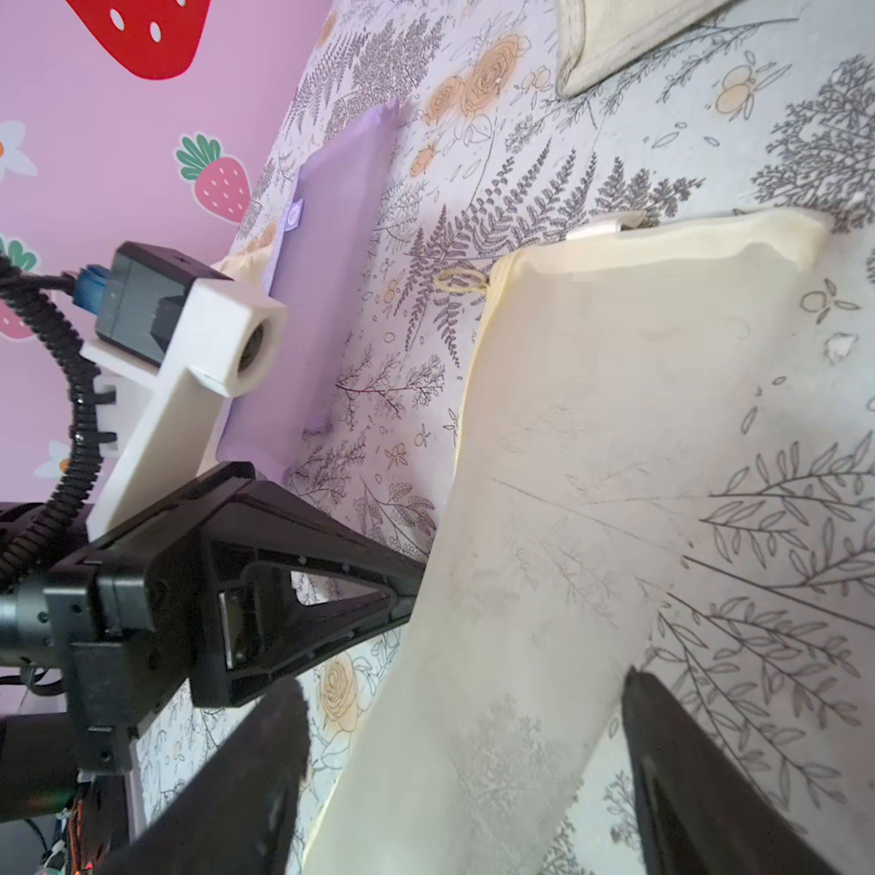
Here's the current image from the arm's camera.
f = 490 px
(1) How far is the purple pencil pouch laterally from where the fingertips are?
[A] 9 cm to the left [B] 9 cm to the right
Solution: A
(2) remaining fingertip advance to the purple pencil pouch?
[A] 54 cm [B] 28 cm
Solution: B
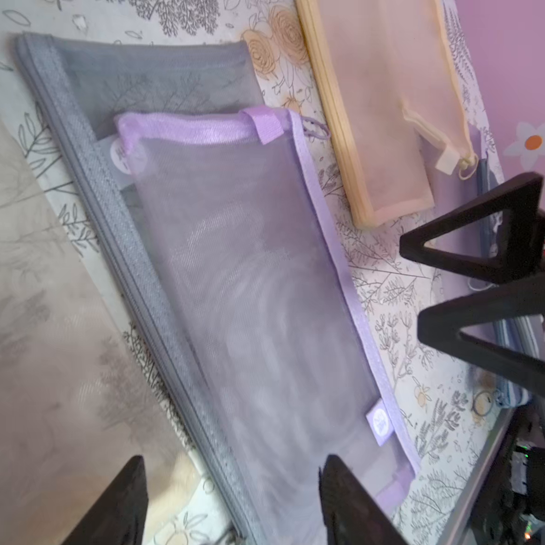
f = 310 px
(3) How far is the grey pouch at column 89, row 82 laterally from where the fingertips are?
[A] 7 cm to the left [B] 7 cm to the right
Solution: A
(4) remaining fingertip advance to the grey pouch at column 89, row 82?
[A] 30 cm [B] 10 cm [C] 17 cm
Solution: B
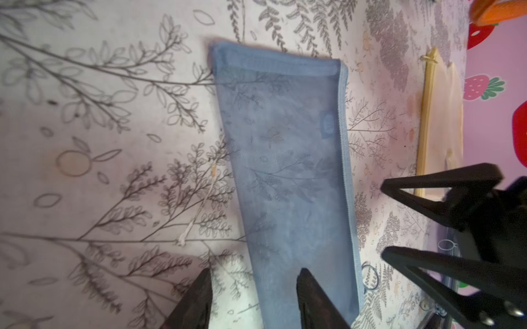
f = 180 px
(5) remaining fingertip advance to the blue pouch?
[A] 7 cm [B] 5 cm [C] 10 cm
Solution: A
